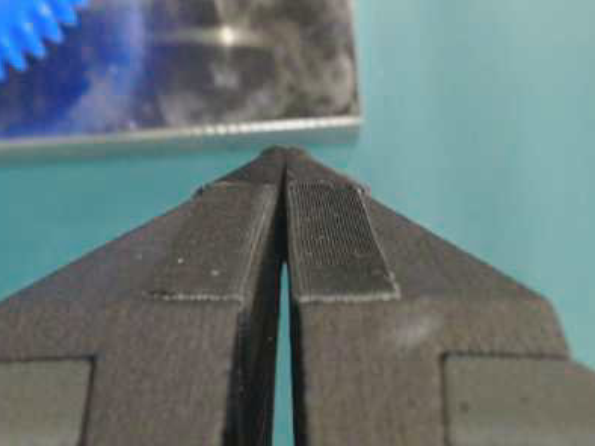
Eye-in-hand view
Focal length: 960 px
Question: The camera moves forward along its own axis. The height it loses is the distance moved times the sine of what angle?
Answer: 80 degrees.

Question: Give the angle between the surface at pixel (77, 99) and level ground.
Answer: 1 degree.

